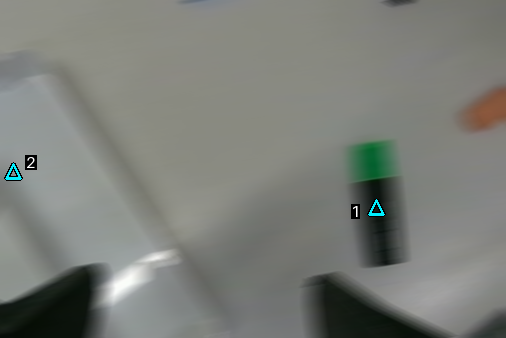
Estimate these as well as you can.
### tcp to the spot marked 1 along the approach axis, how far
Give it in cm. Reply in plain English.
Something like 16.2 cm.

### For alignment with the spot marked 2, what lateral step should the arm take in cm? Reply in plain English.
For the spot marked 2: 16.3 cm left.

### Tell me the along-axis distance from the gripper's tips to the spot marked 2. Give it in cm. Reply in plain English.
17.4 cm or so.

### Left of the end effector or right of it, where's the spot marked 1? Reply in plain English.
Easy: right.

